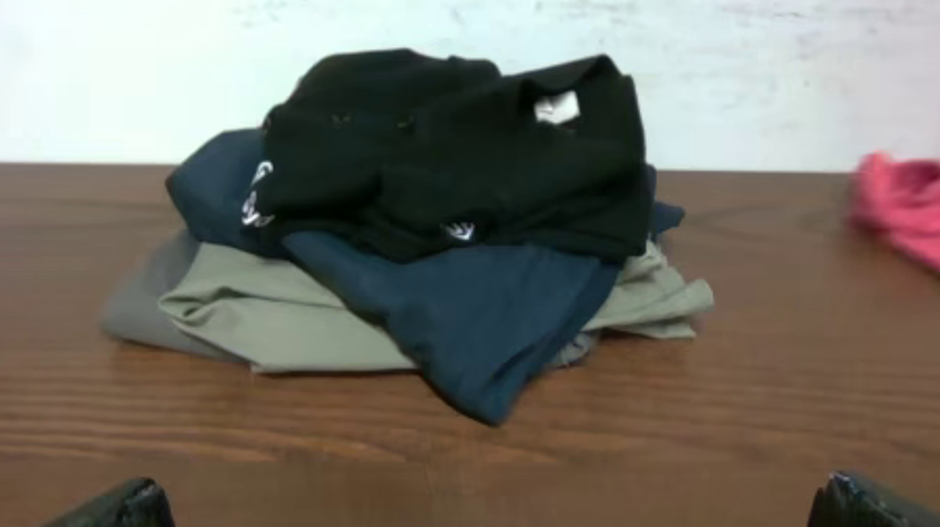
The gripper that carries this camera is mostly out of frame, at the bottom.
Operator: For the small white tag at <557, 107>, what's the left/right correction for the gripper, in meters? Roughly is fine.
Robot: 0.04 to the right
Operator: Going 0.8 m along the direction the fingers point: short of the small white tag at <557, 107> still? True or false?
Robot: False
